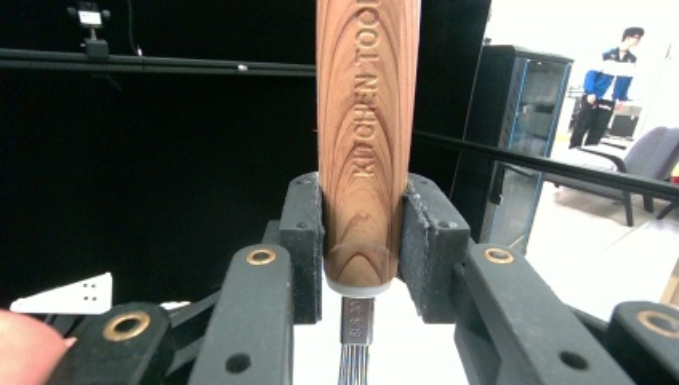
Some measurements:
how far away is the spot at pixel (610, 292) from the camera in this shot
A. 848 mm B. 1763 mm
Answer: B
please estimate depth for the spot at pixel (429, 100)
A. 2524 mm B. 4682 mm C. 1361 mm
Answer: C
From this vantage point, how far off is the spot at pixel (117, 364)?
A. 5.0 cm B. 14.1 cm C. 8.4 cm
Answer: A
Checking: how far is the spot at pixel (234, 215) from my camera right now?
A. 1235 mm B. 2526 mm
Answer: A
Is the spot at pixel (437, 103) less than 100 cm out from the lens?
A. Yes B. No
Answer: B
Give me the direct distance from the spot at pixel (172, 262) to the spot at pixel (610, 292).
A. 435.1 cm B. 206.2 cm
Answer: B
